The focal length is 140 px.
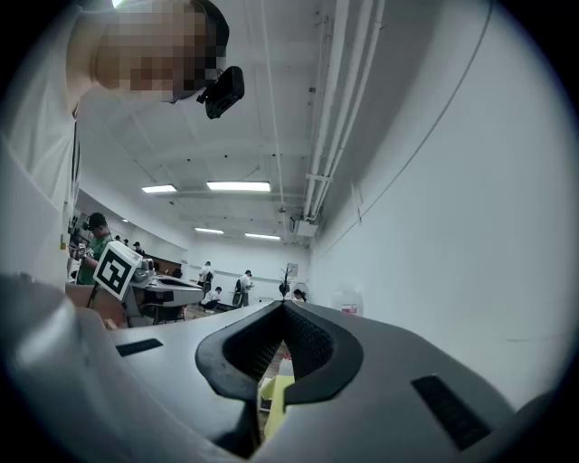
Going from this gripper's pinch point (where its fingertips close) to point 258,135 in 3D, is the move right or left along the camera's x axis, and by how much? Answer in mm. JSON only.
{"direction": "left", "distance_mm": 540}

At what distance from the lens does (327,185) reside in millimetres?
1961

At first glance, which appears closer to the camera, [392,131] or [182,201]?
[392,131]

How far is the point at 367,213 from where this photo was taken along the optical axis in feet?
4.56

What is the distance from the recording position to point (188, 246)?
5068mm

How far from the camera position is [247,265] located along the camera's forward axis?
511.9 centimetres

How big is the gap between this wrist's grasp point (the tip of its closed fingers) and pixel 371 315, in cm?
140.0

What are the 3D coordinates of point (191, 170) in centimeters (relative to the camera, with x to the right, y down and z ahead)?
(-247.3, -155.8, 284.7)

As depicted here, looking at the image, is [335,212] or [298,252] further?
[298,252]

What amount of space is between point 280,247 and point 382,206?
453.7 centimetres

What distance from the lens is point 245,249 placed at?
5.31 metres

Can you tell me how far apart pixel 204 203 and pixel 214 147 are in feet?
7.41

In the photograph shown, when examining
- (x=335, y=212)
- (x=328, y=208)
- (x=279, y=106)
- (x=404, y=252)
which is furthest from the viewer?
(x=328, y=208)

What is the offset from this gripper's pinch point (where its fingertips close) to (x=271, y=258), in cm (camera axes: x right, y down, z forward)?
(-66.6, 97.7, 513.6)

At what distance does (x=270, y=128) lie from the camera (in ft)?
6.52

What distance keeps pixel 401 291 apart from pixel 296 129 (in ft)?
8.56

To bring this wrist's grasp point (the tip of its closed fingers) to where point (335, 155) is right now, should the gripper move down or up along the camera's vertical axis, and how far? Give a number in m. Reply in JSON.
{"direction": "up", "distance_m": 0.970}

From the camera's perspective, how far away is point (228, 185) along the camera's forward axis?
2.22 meters

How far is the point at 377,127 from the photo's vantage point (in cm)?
111.4

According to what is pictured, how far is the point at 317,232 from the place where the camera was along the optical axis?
14.678 ft

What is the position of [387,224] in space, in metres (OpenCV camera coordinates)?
(0.848, -0.062, 1.024)

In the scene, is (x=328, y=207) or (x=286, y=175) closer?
(x=286, y=175)

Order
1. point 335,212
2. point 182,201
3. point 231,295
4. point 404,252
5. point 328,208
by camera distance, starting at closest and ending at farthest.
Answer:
point 404,252 < point 335,212 < point 328,208 < point 182,201 < point 231,295

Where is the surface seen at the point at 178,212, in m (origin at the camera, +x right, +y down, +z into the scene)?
(-4.395, -0.792, 4.537)

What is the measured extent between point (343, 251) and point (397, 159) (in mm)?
1490

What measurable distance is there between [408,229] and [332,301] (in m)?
1.06

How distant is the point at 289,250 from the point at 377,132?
186.11 inches
